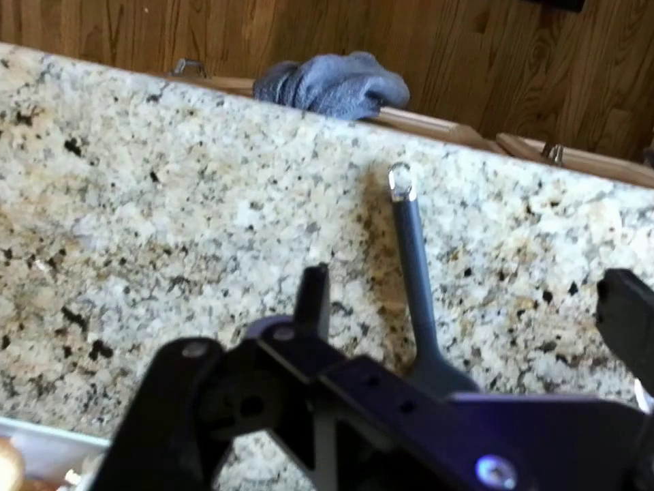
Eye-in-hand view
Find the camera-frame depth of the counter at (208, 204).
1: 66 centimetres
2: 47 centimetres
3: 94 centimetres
2
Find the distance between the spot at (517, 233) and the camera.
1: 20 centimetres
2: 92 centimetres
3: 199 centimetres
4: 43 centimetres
4
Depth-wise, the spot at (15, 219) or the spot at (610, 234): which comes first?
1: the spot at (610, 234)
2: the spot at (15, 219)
1
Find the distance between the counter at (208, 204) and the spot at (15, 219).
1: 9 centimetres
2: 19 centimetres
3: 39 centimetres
2
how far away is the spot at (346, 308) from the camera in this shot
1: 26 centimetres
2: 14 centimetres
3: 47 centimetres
3
